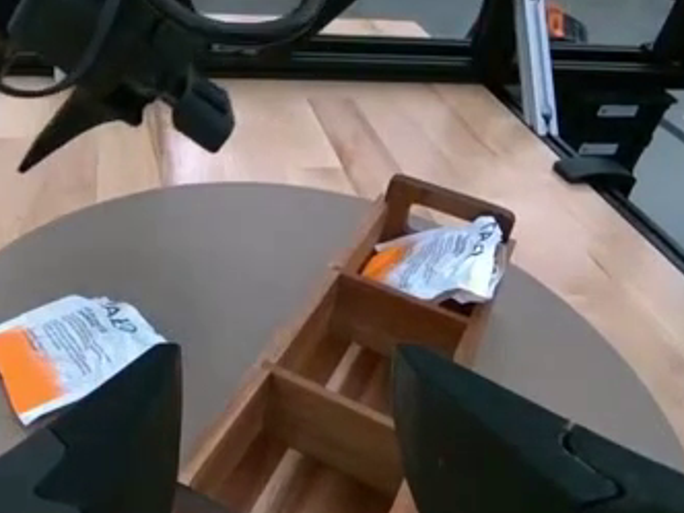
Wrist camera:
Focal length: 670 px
Comparing the point at (522, 419) with the point at (252, 89), the object at greater depth is the point at (252, 89).
Comparing how far the point at (612, 237) and the point at (538, 446) are from the camera, the farther is the point at (612, 237).
The distance of the point at (522, 419) from the point at (538, 446) is about 7 mm.
